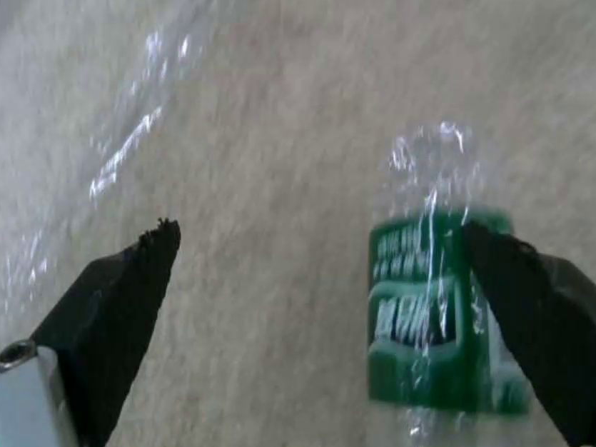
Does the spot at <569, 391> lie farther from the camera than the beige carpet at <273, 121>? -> No.
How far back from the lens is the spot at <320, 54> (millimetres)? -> Around 241 mm.
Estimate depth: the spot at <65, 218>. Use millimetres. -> I'd say 273 mm.
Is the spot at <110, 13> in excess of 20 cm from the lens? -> Yes.
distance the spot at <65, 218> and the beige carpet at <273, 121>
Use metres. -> The distance is about 0.177 m.
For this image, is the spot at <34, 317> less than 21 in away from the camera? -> Yes.
